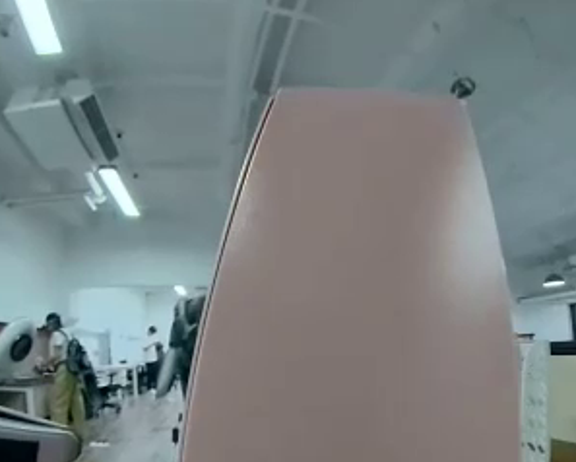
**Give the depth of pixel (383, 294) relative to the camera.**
6.6 cm

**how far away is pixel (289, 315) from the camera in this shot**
6.6 cm

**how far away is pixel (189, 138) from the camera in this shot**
363.3 cm

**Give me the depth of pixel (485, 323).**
5.9 cm

